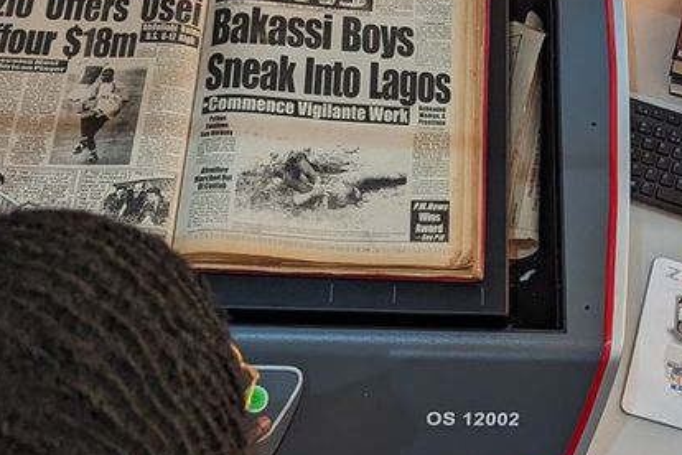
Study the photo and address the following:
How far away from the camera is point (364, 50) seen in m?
1.01

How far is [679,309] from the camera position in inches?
45.7

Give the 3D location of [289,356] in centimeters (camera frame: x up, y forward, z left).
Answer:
(-10, 93, 4)

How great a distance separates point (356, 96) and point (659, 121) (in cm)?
41

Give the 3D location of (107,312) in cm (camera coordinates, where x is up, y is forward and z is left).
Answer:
(-4, 53, 10)

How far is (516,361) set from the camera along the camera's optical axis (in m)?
0.94

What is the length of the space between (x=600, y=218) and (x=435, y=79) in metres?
0.18

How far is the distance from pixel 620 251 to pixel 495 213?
110 millimetres

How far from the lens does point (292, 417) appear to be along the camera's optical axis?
0.95 m

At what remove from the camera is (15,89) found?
3.27ft

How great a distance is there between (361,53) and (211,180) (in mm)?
174

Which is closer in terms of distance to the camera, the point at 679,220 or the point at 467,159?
the point at 467,159

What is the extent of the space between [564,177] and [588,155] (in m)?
0.03

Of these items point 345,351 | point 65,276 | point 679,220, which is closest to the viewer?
point 65,276

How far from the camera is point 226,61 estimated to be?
100 centimetres

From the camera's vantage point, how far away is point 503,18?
3.35ft

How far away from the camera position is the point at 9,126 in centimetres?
98

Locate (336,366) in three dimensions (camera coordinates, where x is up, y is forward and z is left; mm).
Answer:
(-110, 938, 3)

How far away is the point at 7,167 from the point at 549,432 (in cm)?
50

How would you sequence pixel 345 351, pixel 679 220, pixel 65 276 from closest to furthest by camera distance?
pixel 65 276, pixel 345 351, pixel 679 220

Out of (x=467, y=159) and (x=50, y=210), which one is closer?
(x=50, y=210)

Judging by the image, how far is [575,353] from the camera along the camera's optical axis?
0.94 m

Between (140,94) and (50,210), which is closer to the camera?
(50,210)
